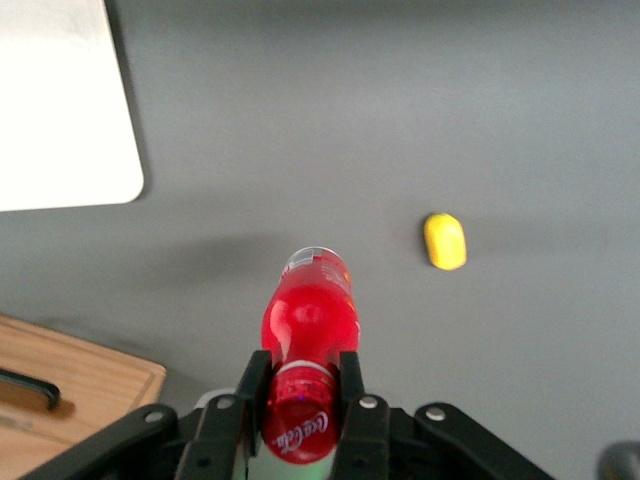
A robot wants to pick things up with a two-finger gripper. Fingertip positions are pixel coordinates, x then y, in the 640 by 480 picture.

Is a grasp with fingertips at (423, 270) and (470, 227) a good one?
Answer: Yes

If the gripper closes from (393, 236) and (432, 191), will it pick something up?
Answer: No

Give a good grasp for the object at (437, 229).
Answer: [[421, 259], [461, 217]]

